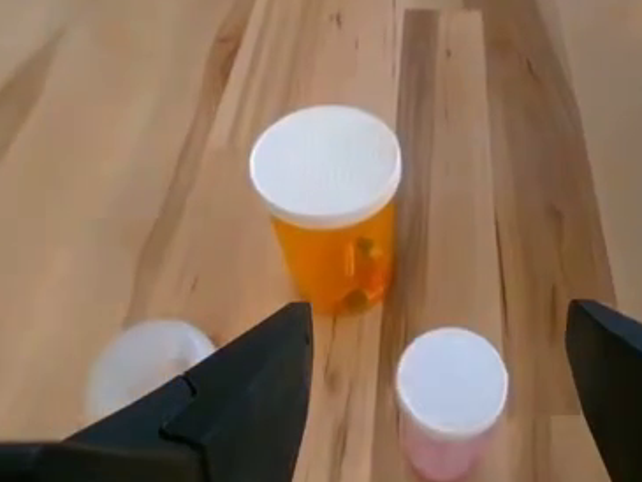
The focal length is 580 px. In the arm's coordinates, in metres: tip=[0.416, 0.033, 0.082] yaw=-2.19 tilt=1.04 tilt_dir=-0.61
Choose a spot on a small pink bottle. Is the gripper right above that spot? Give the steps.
Small pink bottle: at (451, 400)
Spot straight below the gripper: (444, 390)
Error right in the picture ≈ 0.002 m
Error up in the picture ≈ -0.002 m
Picture right, in the arm's axes = (cos(yaw), sin(yaw)) = (cos(-2.19), sin(-2.19)) = (-0.580, -0.814)
Picture up, in the arm's axes = (-sin(yaw), cos(yaw)) = (0.814, -0.580)
Move = error right × picture right + error up × picture up = 0.002 × (-0.580, -0.814) + (-0.002) × (0.814, -0.580) = (-0.003, 0.000) m
Goal = tip + move = (0.416, 0.033) + (-0.003, 0.000) = (0.413, 0.033) m
Length of the move = √((-0.003)² + 0.000²) = 0.003 m
Lined up (within 0.02 m)? 0.003 < 0.02, so yes
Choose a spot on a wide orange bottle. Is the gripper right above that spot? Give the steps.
Wide orange bottle: at (324, 206)
Spot straight below the gripper: (444, 390)
Error right in the picture ≈ -0.032 m
Error up in the picture ≈ 0.052 m
Picture right, in the arm's axes = (cos(yaw), sin(yaw)) = (cos(-2.19), sin(-2.19)) = (-0.580, -0.814)
Picture up, in the arm's axes = (-sin(yaw), cos(yaw)) = (0.814, -0.580)
Move = error right × picture right + error up × picture up = -0.032 × (-0.580, -0.814) + 0.052 × (0.814, -0.580) = (0.061, -0.004) m
Goal = tip + move = (0.416, 0.033) + (0.061, -0.004) = (0.477, 0.029) m
Length of the move = √(0.061² + (-0.004)²) = 0.061 m
Lined up (within 0.02 m)? 0.061 ≥ 0.02, so no
